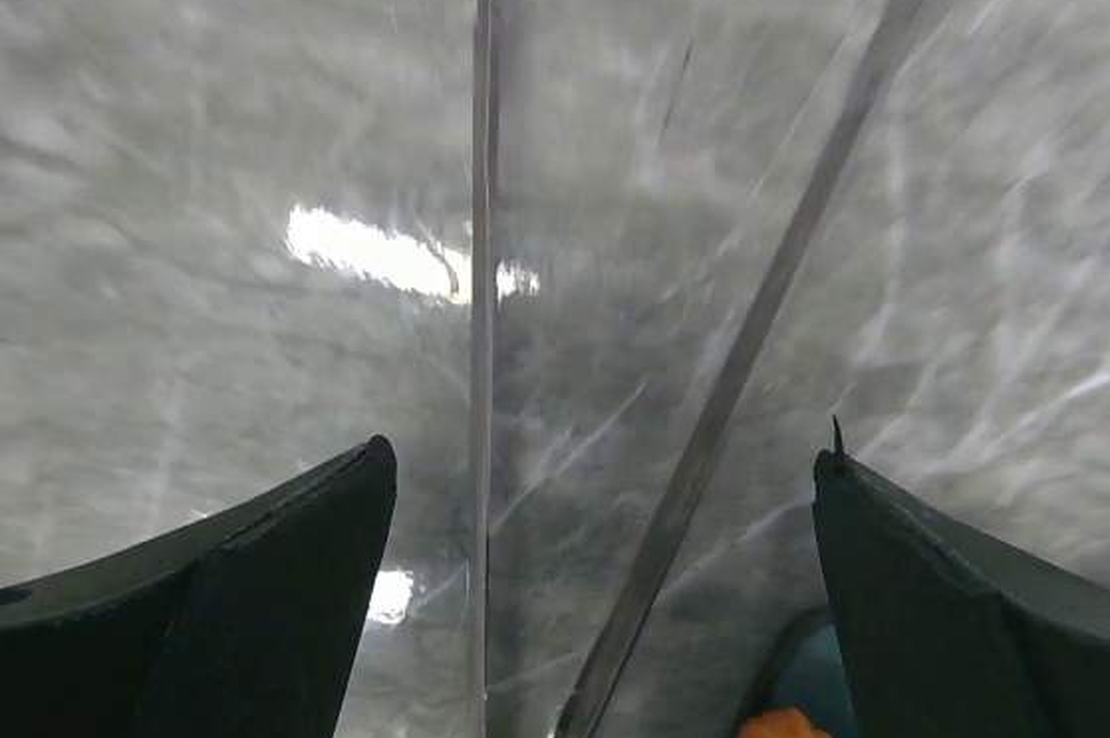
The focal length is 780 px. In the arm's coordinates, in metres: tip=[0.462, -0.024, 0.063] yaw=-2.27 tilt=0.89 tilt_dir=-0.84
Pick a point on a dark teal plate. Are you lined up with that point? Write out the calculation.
Dark teal plate: pixel (801, 675)
Spot straight below the gripper: (579, 442)
Offset right in the image ≈ 0.050 m
Offset up in the image ≈ -0.053 m
Image right, in the arm's axes = (cos(yaw), sin(yaw)) = (cos(-2.27), sin(-2.27)) = (-0.644, -0.765)
Image up, in the arm's axes = (-sin(yaw), cos(yaw)) = (0.765, -0.644)
Move = offset right × image right + offset up × image up = 0.050 × (-0.644, -0.765) + (-0.053) × (0.765, -0.644) = (-0.073, -0.004) m
Target = tip + move = (0.462, -0.024) + (-0.073, -0.004) = (0.389, -0.028) m
Distance to move = √((-0.073)² + (-0.004)²) = 0.073 m
Lined up (within 0.02 m)? 0.073 ≥ 0.02, so no
